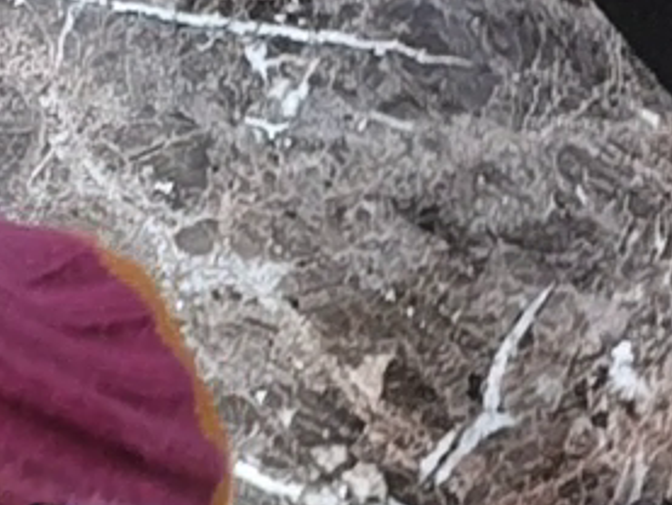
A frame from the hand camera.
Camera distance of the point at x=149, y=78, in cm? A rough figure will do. about 34 centimetres
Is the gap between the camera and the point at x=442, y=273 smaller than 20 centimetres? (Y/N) N
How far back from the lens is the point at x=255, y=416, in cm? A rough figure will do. about 26 centimetres
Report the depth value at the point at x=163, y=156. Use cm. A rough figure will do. about 32 centimetres
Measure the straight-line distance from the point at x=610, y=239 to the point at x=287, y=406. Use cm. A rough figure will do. about 12 centimetres
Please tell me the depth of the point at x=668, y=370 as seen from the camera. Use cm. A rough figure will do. about 24 centimetres
